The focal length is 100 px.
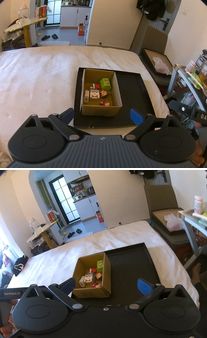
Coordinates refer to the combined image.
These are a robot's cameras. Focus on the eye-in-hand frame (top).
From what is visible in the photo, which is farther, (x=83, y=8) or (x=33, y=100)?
(x=83, y=8)

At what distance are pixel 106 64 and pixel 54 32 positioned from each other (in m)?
2.272

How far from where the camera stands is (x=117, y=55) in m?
0.785

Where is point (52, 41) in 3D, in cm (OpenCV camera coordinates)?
(-101.1, -89.8, 160.4)

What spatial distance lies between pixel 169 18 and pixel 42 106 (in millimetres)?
1538

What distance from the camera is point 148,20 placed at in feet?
3.848

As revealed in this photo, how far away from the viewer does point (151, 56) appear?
86.9cm

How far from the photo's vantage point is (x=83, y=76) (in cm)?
40.0

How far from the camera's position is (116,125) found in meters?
0.382

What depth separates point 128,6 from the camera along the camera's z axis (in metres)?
1.157

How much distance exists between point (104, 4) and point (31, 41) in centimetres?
141.2

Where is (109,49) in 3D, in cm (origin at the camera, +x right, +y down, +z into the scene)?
(6.3, -32.7, 82.4)

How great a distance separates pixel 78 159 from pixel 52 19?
347.5cm

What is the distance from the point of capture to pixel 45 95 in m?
0.401

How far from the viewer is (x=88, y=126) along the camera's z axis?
34.6 centimetres

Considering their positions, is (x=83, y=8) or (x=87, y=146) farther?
(x=83, y=8)

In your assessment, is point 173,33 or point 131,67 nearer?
point 131,67
